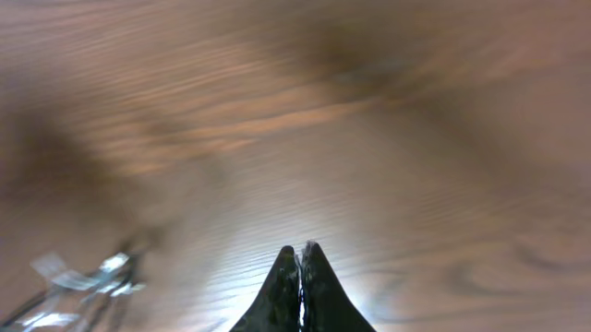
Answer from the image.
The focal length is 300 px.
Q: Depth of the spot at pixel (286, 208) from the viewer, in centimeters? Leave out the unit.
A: 32.8
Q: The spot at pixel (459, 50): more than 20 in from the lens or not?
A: nope
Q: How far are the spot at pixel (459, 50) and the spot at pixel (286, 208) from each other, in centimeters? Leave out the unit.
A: 25.8
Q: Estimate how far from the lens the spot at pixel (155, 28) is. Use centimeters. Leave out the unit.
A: 34.5
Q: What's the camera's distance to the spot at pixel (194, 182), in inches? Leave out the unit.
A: 13.2
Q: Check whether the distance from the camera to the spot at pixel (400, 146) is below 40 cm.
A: yep
